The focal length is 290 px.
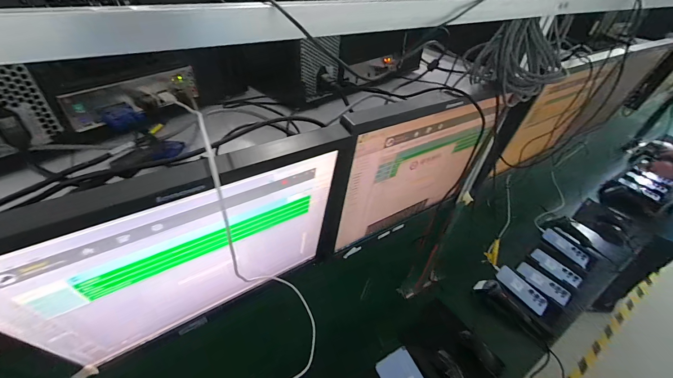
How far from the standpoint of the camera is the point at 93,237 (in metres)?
0.239

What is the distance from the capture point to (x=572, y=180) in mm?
1119

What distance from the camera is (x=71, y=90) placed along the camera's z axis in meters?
0.321

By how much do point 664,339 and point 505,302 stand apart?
3.565 feet

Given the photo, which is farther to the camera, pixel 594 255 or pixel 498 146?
pixel 594 255

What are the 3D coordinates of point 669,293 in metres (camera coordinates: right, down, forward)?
(1.450, 0.457, 1.248)

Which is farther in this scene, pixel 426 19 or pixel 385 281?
pixel 385 281

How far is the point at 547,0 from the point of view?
1.432 feet

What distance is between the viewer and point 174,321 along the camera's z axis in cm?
41.5

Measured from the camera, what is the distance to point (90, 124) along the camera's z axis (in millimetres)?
348

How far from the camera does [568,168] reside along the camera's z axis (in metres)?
1.092

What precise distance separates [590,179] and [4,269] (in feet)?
5.348

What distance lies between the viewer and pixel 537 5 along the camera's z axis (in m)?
0.452

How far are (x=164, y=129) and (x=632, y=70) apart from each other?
1.393m

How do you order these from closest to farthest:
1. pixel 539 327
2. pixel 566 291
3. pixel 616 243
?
pixel 539 327
pixel 566 291
pixel 616 243

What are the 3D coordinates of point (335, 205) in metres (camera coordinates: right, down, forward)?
(-0.001, 0.024, 0.428)

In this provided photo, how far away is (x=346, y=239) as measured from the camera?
0.525 m

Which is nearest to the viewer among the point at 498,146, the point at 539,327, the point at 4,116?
the point at 4,116

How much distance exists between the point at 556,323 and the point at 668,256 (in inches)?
32.44

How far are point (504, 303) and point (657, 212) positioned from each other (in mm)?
786

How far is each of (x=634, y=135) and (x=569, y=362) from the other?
1.195 m

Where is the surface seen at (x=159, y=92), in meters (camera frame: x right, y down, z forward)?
(-0.243, -0.132, 0.394)

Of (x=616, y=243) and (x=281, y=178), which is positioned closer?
(x=281, y=178)
